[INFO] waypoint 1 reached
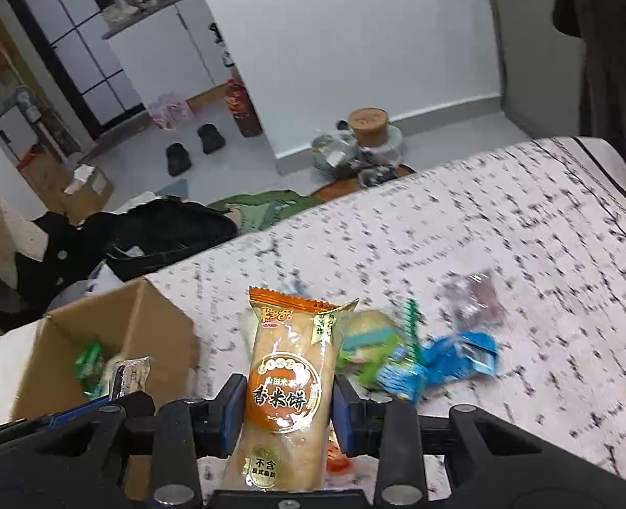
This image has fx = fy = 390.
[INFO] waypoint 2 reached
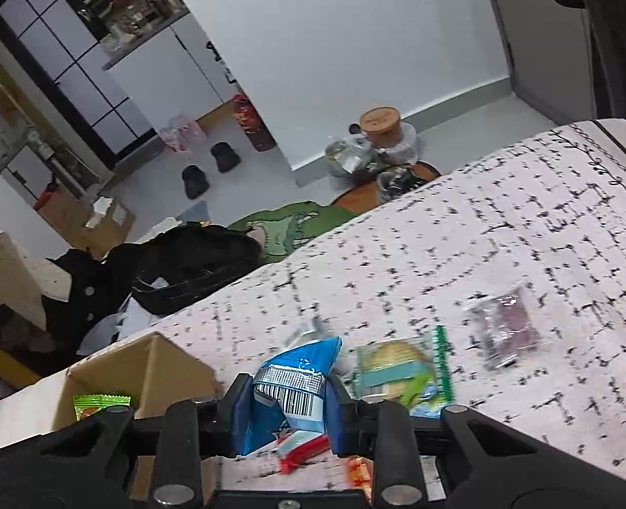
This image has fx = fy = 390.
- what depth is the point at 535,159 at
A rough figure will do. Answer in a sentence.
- The point at 535,159 appears at a camera distance of 35 cm.
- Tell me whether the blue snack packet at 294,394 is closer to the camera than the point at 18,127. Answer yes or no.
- yes
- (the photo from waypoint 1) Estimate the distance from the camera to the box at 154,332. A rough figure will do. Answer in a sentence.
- The camera is separated from the box at 154,332 by 30 cm.
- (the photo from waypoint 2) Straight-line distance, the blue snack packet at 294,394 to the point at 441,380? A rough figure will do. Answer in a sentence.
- A straight line from the blue snack packet at 294,394 to the point at 441,380 would be 17 cm long.
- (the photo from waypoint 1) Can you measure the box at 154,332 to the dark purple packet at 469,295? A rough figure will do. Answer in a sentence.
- Going straight from the box at 154,332 to the dark purple packet at 469,295 covers 26 cm.
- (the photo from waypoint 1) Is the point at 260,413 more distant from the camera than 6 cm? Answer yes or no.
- yes
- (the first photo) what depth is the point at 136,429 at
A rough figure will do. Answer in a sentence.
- Measured from the camera, the point at 136,429 is 8 cm away.
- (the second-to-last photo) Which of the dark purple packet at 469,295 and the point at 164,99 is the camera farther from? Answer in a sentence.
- Seen from the camera, of the dark purple packet at 469,295 and the point at 164,99 the further one is the point at 164,99.
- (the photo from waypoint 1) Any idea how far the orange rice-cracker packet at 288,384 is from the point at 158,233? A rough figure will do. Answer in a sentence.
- In the real scene, the orange rice-cracker packet at 288,384 and the point at 158,233 are separated by 103 cm, point to point.
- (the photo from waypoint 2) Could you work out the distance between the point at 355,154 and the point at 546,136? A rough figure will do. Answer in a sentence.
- The Euclidean distance from the point at 355,154 to the point at 546,136 measures 84 cm.
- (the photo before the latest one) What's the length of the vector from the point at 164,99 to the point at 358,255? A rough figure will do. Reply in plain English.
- Straight-line distance, the point at 164,99 to the point at 358,255: 218 cm.
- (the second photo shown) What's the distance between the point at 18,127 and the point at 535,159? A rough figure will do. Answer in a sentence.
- Measured point to point, the point at 18,127 and the point at 535,159 are 333 cm apart.
